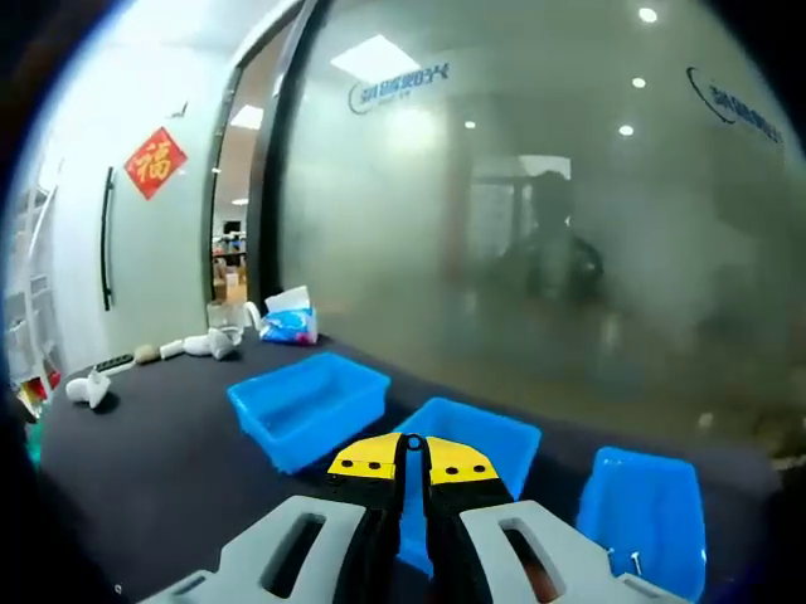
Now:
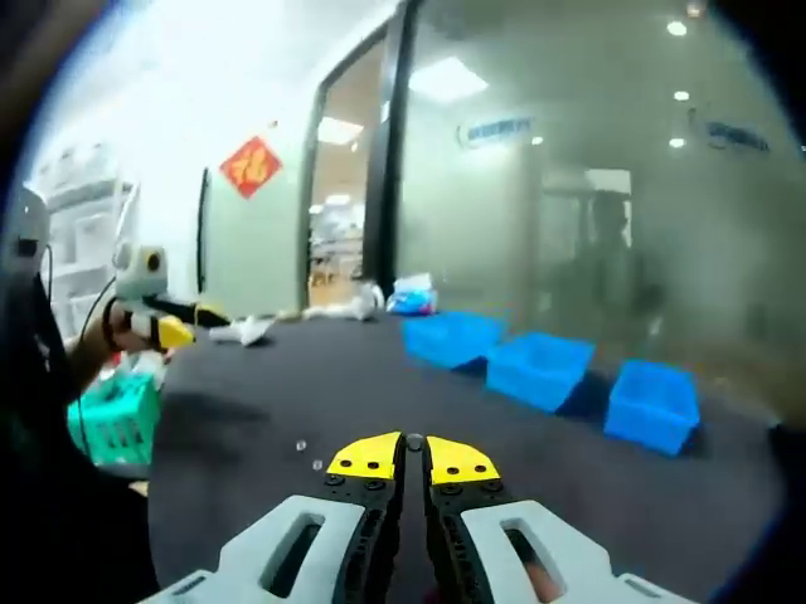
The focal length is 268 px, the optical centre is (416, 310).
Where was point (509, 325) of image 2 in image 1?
[413, 359]
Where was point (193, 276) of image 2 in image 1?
[99, 289]
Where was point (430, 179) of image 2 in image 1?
[315, 159]
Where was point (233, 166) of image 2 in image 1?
[137, 163]
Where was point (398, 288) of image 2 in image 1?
[272, 308]
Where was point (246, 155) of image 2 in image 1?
[150, 150]
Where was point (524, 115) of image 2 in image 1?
[442, 62]
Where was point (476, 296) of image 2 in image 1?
[368, 316]
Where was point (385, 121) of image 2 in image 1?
[278, 94]
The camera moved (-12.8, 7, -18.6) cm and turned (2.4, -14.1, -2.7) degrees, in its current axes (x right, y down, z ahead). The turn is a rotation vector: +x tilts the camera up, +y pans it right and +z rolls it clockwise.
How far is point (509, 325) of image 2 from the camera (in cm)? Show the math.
Match in image 1: (413, 359)
Lens distortion: small
With the camera's turn undone = (413, 359) rotated by (-2.4, 14.1, 2.7) degrees = (478, 374)
Shift in y = 374 - 325 = 49 px
Pixels from centre = 374 - 310 = 64 px
Depth = (focal length * move down - pixels from centre * move ahead) / shift = (268 * 7 - 64 * (-18.6)) / 49 = (1876 - (-1190.4)) / 49 = 3066.4 / 49 = 62.6 cm
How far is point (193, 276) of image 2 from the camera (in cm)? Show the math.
Match in image 1: (99, 289)
Lens distortion: too large to triangulate
Depth by eye ≈ 122.2 cm
